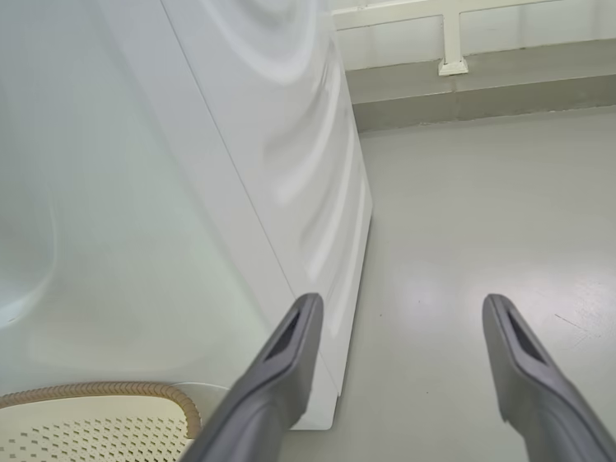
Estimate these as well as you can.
Check if the point at (x=159, y=311) is closer to camera than the point at (x=434, y=422).
1. No 2. Yes
2
How much distance separates the camera from the point at (x=89, y=319)?
1. 34.0 centimetres 2. 23.5 centimetres
1
Compare the depth of the point at (x=165, y=254) and the point at (x=62, y=399). Which is farther?
1. the point at (x=165, y=254) 2. the point at (x=62, y=399)
2
depth of the point at (x=203, y=229)
1. 138.5 centimetres 2. 43.8 centimetres 3. 24.7 centimetres 4. 77.9 centimetres
3
Depth reading at the point at (x=301, y=100)?
1. 38.9 centimetres 2. 10.1 centimetres 3. 76.2 centimetres 4. 19.9 centimetres
1
